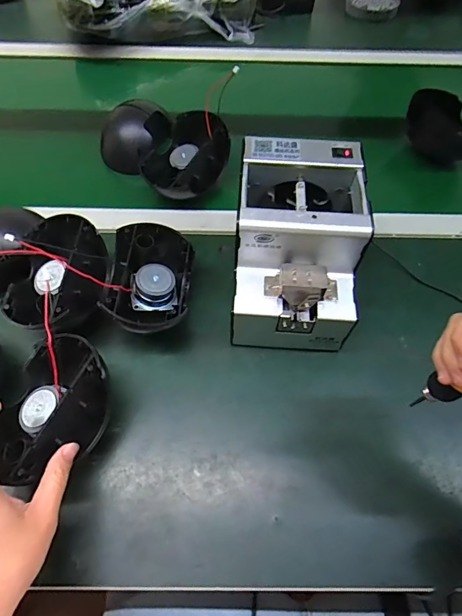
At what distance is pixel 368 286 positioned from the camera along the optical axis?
0.481m

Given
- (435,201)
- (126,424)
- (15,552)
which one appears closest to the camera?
(15,552)

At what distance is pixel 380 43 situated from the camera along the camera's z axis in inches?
39.18

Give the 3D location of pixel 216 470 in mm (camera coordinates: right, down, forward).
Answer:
(-14, 160, 392)

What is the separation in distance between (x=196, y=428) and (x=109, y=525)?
116mm

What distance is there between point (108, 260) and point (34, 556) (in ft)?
0.939

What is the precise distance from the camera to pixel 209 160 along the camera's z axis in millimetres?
549

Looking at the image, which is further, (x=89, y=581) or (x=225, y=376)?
(x=225, y=376)

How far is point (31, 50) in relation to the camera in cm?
76.3

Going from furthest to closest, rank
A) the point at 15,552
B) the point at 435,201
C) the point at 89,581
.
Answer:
the point at 435,201 > the point at 89,581 > the point at 15,552

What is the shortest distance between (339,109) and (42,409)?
110.5 cm

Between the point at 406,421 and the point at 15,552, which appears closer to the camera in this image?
the point at 15,552

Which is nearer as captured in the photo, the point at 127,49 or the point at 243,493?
the point at 243,493

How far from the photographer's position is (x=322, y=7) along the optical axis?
104.7cm

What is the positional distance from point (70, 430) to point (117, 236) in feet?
0.705

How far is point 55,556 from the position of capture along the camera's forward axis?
35.9 cm

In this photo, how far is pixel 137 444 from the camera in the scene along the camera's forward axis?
15.87 inches

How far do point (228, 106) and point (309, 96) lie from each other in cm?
24.1

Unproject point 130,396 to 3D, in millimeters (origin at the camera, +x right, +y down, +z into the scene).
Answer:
(-109, 96, 432)

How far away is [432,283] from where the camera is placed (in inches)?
19.78

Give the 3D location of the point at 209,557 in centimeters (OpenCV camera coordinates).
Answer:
(-1.9, 22.3, 35.6)

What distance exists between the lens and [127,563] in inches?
13.86

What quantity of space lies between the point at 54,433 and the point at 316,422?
0.260m
